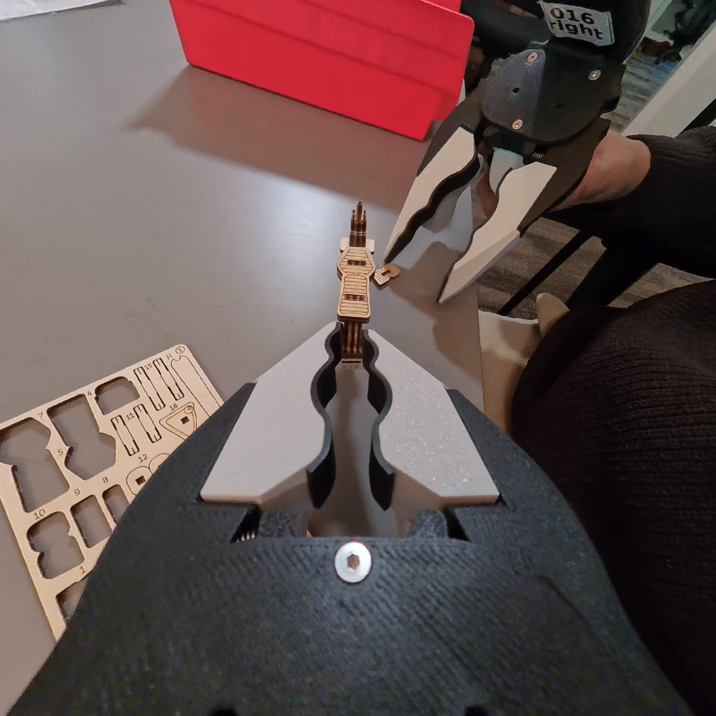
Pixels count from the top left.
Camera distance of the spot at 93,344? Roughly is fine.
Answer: That's 0.17 m.
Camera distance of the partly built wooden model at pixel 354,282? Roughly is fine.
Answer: That's 0.14 m.
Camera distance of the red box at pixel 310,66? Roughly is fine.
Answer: That's 0.30 m.
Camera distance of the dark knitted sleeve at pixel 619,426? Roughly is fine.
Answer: That's 0.19 m.
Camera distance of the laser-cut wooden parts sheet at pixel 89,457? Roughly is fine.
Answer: That's 0.14 m.
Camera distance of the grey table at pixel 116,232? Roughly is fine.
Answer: That's 0.20 m.
